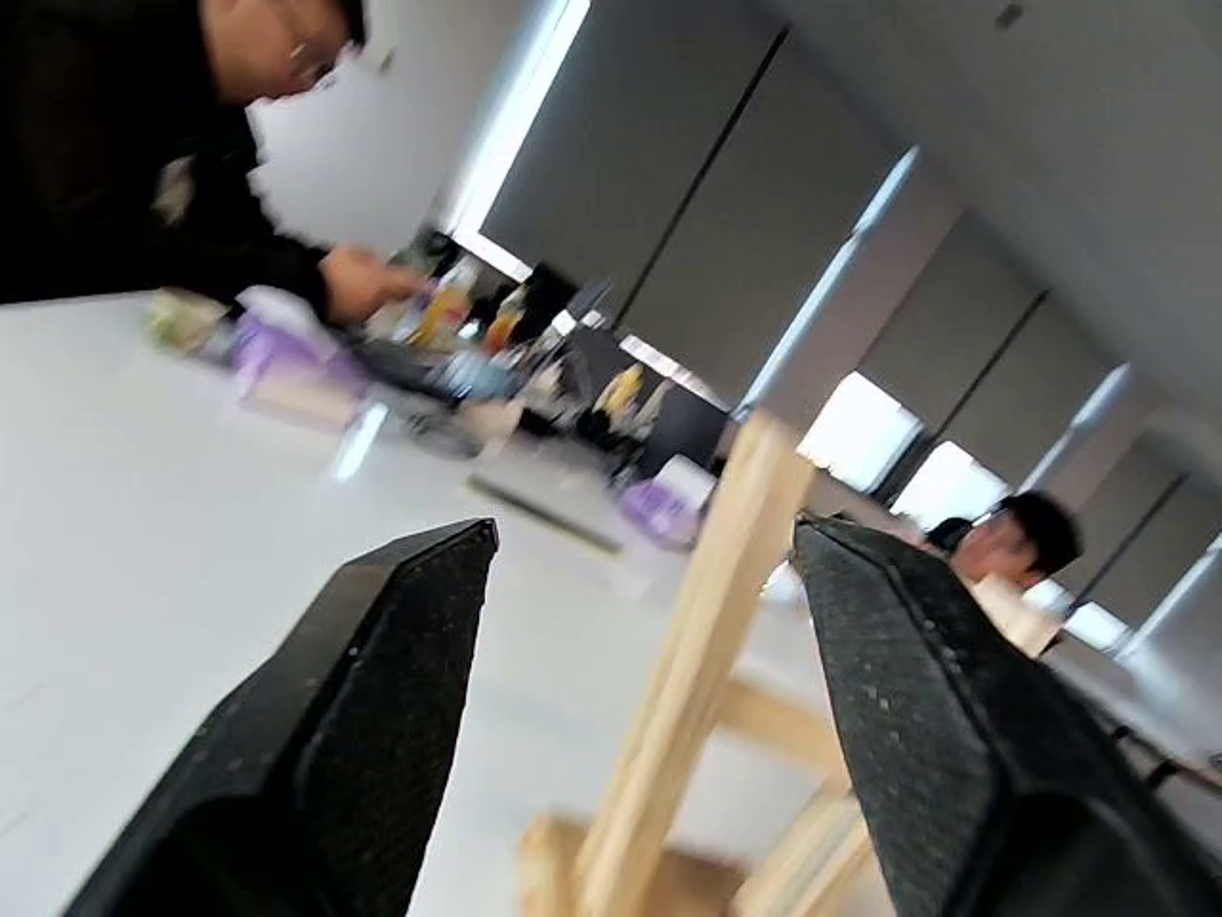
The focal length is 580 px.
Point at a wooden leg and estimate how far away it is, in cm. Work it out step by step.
Location: (766, 482)
Endpoints: (663, 661), (725, 685)
Apparent size = √((725 − 663)² + (685 − 661)²) = 66 px
True size ≈ 2.5 cm
Distance from the camera = focal length × true size ÷ apparent size = 580 × 2.5 ÷ 66 = 22.0 cm
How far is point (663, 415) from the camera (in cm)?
112.4
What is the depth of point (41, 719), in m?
0.218
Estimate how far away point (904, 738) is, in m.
0.064
